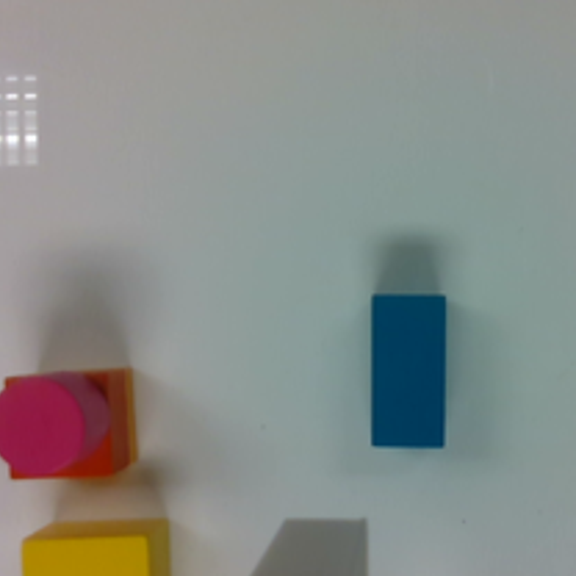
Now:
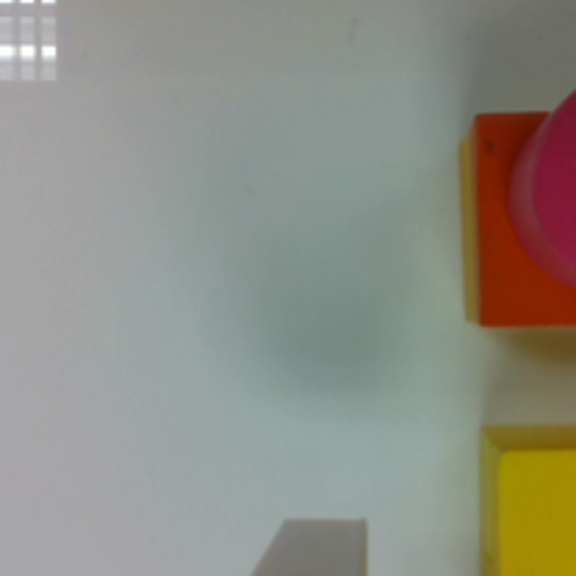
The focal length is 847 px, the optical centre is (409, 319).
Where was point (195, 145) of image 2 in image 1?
out of view
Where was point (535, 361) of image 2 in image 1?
[80, 486]
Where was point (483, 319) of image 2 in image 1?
[11, 475]
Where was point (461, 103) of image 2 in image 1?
[35, 352]
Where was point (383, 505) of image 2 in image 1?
[2, 564]
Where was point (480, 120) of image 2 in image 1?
[6, 379]
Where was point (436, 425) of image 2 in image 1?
[28, 521]
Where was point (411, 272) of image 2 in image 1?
hidden
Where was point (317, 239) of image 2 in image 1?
out of view
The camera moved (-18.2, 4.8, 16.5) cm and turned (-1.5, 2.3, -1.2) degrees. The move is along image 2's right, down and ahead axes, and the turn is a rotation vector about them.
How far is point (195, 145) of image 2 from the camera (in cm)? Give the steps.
Same point in image 1: out of view, so can't triangulate
Depth ≈ 18.5 cm
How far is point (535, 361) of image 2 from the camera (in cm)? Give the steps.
Same point in image 1: (80, 486)
Lens distortion: small
Without the rotation = (80, 486) rotated by (1.5, -2.3, 1.2) degrees = (39, 458)
Parallax in x = 39 − 535 = -496 px
Pixels from centre = 39 − 409 = -370 px
Depth = (focal length × move right − pixels from centre × move ahead) / parallax = (847 × (-18.2) − (-370) × 16.5) / (-496) = (-15415.4 − (-6105)) / (-496) = -9310.4 / (-496) = 18.8 cm
